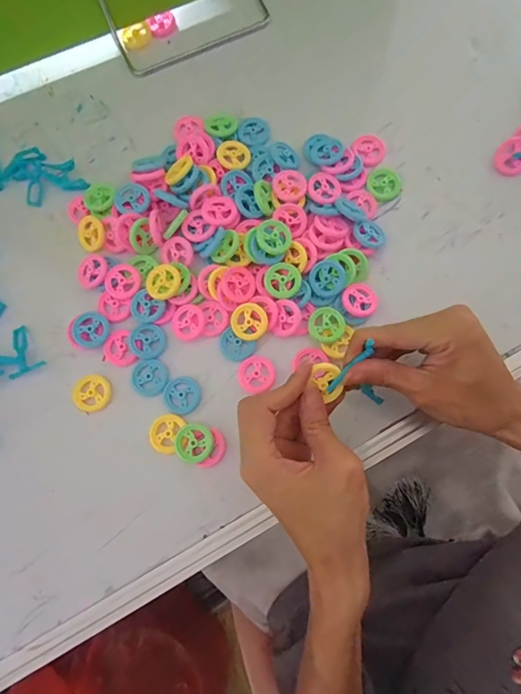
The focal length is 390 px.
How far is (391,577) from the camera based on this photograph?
330 mm

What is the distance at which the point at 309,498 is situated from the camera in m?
0.22

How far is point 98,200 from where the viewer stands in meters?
0.34

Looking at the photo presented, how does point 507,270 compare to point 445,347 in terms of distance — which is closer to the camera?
point 445,347

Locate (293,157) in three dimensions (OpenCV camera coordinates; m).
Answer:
(0.029, -0.170, 0.352)

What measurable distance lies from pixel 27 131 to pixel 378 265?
351 mm

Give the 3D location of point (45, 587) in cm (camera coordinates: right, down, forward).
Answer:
(-16.1, 17.9, 29.3)

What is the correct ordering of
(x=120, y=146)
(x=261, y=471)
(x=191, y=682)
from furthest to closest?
(x=191, y=682) > (x=120, y=146) > (x=261, y=471)

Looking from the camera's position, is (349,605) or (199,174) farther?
(199,174)

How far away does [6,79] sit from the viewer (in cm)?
38.1

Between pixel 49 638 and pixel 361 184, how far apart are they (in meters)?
0.44

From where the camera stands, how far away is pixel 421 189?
1.142ft

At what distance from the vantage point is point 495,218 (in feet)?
1.12

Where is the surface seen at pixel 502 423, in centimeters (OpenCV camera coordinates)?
(15.5, 4.9, 25.1)

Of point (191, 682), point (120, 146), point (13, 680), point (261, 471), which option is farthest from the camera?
point (191, 682)

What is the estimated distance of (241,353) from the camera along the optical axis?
323mm

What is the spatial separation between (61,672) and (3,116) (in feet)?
2.43

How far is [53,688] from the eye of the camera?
1.869 ft

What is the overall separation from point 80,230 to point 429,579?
0.41m

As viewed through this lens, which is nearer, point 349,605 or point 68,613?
point 349,605

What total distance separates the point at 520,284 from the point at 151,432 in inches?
12.99

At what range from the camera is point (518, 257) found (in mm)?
339

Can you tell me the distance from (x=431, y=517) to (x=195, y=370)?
0.28m
